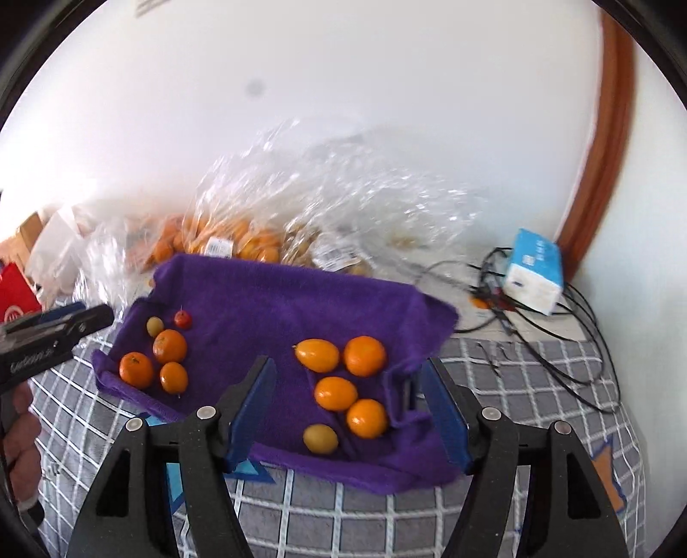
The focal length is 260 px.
Q: From where the camera stands, is the point at (280, 333) or the point at (155, 427) closer?
A: point at (155, 427)
Q: depth of the point at (369, 112)
Answer in cm. A rough figure will do. Digits only.
A: 32
Q: For this image, is the point at (353, 252) less than 20 cm away from the camera?
A: No.
Q: What distance is the point at (184, 96) from the camera at (cm)? A rough figure will do. Digits only.
A: 28
Q: which is deeper the point at (177, 480) or the point at (274, 342)
A: point at (274, 342)
